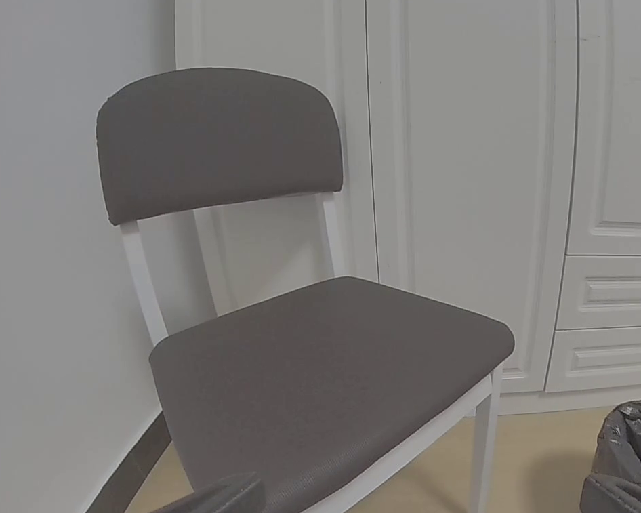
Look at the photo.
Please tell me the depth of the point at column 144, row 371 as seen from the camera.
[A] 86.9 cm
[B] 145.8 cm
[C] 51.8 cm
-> A
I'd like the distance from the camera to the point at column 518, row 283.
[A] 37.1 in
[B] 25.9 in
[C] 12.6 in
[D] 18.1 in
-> B
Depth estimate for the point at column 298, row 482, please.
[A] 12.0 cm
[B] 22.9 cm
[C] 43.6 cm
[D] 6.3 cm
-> B
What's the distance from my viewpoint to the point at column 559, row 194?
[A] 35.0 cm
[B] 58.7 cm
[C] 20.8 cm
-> B
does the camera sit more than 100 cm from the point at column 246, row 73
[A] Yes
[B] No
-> B
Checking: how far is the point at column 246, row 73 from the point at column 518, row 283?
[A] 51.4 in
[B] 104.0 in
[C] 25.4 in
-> C
